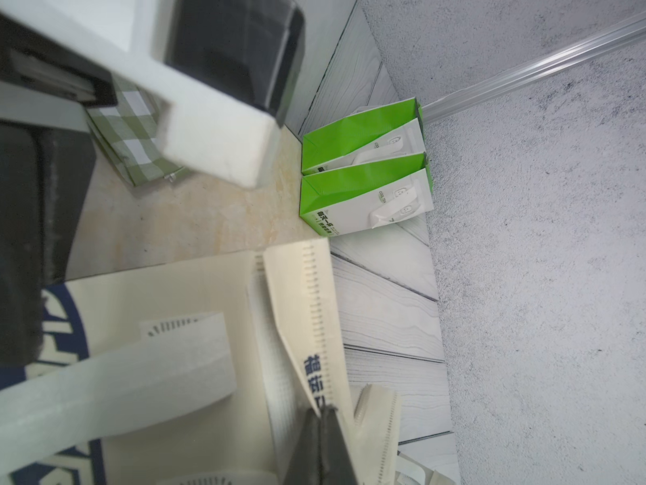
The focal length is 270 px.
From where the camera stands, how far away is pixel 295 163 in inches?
24.02

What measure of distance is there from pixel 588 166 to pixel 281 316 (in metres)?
0.69

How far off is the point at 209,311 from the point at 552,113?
29.26 inches

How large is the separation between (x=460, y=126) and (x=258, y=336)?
71.6cm

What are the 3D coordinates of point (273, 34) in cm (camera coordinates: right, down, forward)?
(-1.2, -4.7, 6.9)

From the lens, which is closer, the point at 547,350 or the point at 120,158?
the point at 120,158

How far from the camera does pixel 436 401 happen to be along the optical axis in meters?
0.54

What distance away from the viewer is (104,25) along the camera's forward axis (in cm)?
6.3

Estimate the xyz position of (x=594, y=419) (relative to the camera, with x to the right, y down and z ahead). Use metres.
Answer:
(0.440, 0.266, 0.425)

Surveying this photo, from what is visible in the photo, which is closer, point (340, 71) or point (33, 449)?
point (33, 449)

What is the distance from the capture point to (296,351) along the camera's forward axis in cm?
8.7

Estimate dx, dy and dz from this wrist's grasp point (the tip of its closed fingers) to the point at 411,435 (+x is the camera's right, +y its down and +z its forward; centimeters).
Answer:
(18.1, 31.2, 44.4)

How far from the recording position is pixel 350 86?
0.62m

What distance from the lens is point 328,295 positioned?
9.2 cm

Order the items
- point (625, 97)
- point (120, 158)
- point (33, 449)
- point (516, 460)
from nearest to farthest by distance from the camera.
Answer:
1. point (33, 449)
2. point (120, 158)
3. point (516, 460)
4. point (625, 97)

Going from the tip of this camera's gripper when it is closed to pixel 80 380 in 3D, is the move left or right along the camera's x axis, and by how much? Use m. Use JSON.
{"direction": "left", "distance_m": 0.075}

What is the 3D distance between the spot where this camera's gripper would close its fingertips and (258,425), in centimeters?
2.3

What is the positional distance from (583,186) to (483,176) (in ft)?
0.54

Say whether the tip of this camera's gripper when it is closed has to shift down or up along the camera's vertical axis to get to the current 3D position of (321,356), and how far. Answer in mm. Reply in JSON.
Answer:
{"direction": "up", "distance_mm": 20}

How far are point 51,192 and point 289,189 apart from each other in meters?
0.49

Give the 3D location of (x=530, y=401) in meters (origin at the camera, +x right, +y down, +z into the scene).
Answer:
(0.369, 0.264, 0.470)

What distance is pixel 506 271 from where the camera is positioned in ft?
1.77

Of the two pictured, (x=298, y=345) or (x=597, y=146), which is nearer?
(x=298, y=345)

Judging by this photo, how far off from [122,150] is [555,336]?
2.275 feet

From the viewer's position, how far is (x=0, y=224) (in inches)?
2.99

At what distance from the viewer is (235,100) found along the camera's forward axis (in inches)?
2.81

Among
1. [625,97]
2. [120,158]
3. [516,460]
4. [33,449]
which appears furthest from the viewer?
[625,97]
